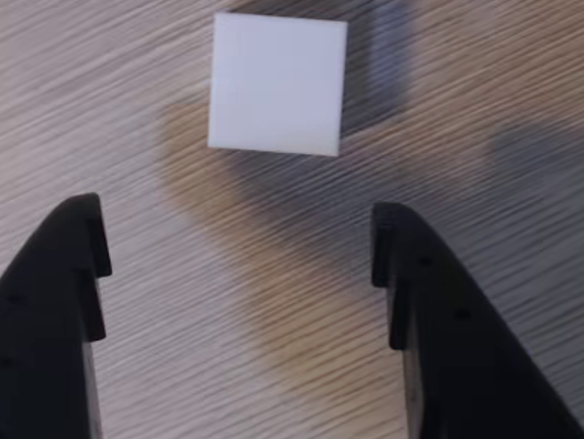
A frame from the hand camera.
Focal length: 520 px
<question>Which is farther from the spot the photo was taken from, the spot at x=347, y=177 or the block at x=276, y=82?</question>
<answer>The spot at x=347, y=177.</answer>
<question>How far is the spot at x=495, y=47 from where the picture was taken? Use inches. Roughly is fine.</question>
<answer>6 in.</answer>
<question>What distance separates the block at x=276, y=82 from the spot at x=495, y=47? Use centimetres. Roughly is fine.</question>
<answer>7 cm.</answer>
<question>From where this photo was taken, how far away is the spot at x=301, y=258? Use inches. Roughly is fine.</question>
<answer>6 in.</answer>
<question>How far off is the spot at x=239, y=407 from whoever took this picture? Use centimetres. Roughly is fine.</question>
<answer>16 cm.</answer>
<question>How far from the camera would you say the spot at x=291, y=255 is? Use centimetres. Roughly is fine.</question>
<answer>15 cm.</answer>
